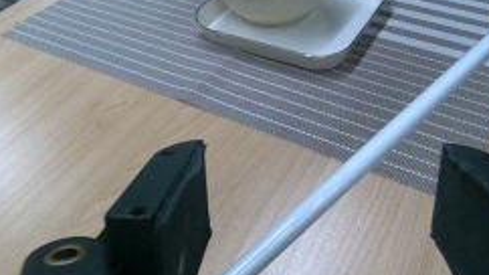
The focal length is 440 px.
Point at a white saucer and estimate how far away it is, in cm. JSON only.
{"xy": [312, 43], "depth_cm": 38.5}
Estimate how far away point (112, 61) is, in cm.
38.1
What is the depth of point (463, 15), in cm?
41.2
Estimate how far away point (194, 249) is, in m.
0.104
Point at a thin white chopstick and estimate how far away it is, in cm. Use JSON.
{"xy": [257, 257], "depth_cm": 11.3}
